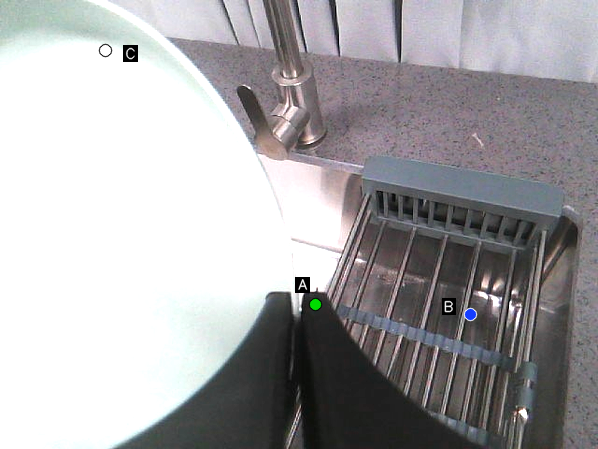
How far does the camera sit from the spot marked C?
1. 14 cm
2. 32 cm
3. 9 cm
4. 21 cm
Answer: 1. 14 cm
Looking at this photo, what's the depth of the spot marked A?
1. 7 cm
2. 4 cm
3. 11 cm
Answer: 3. 11 cm
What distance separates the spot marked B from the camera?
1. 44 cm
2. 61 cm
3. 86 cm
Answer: 1. 44 cm
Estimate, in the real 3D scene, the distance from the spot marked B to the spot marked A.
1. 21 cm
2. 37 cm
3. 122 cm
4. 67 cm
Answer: 2. 37 cm
